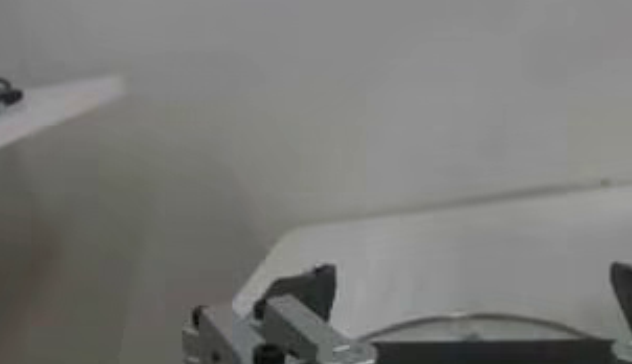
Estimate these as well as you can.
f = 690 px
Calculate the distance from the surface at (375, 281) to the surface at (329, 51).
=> 24.9 cm
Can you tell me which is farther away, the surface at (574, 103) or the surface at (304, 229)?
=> the surface at (304, 229)
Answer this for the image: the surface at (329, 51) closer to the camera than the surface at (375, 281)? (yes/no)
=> no
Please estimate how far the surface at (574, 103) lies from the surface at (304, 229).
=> 32.0 cm
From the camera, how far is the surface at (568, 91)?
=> 66.4 cm
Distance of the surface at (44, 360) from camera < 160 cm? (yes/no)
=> yes
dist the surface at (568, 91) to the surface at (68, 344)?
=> 68.3 cm
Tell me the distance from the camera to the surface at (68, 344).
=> 93.8 cm
